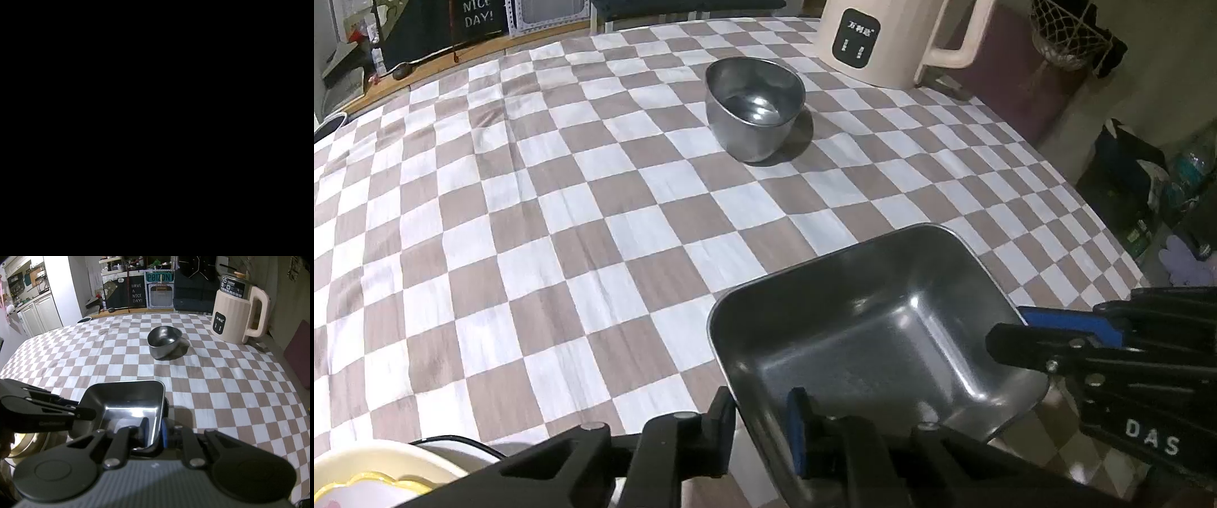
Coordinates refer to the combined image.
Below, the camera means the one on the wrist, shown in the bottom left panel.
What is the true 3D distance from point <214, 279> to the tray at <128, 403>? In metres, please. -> ~2.066 m
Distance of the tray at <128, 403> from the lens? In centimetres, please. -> Maybe 23.2 cm.
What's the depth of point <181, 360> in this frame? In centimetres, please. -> The depth is 36.3 cm.
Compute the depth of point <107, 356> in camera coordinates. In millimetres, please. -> 391 mm from the camera.
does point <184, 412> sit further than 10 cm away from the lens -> Yes
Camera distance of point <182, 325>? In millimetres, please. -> 486 mm from the camera.
